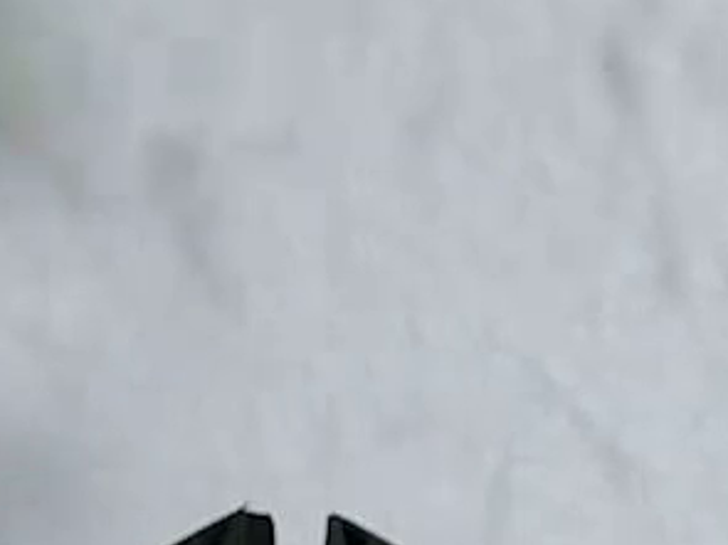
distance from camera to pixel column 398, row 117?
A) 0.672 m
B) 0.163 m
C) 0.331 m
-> B)
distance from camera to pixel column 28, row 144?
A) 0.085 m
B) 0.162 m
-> B)
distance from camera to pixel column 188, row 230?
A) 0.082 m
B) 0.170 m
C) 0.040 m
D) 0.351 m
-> B)
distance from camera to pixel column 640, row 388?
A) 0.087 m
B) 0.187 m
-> B)
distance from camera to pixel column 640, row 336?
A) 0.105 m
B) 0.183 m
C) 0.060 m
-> B)
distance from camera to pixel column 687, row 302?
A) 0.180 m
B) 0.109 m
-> A)
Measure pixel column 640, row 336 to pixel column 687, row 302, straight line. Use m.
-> 0.009 m
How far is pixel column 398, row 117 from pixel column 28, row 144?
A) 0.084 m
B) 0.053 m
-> B)
